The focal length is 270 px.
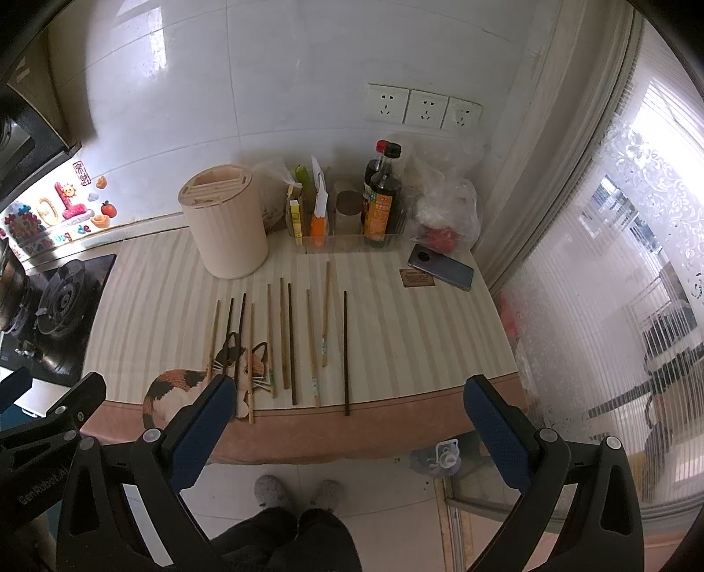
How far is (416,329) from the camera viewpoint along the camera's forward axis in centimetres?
55.6

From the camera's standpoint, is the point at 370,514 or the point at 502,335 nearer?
the point at 502,335

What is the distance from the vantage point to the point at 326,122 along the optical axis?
1.772 feet

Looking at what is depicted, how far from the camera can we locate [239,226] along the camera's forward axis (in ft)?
1.632

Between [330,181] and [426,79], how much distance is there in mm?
362

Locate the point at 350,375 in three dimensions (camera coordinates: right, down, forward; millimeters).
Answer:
(-8, 162, 493)

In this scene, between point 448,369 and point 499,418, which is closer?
point 499,418

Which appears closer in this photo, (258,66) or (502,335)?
(258,66)

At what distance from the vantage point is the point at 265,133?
20.95 inches

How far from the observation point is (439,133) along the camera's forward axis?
59.4 centimetres

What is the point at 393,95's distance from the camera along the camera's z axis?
506mm

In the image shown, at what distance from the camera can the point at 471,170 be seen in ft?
2.224

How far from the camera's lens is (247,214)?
500 millimetres

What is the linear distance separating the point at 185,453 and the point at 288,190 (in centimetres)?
57.7

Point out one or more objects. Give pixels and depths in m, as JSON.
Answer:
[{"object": "cat mat", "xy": [176, 387], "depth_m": 0.434}]

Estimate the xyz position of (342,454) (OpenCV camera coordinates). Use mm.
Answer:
(-22, 292, 415)

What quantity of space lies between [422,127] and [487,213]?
0.966 ft

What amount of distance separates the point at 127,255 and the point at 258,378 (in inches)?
22.27
